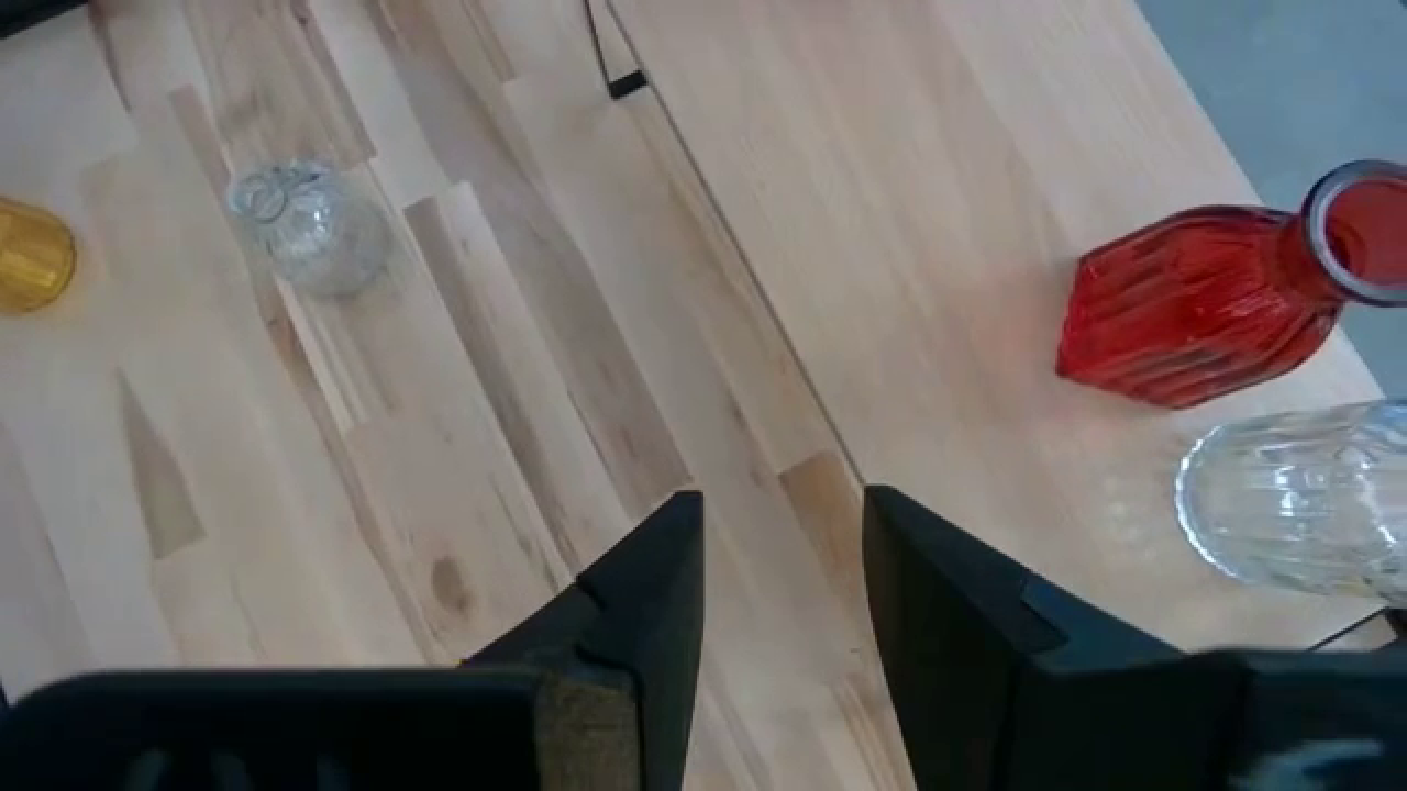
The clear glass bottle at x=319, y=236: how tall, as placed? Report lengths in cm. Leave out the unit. 7.2
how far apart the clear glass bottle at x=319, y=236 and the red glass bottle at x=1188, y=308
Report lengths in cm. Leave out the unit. 41.0
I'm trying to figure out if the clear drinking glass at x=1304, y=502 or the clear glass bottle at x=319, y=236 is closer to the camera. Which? clear drinking glass
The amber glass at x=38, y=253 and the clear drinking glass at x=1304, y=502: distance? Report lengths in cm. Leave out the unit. 63.0
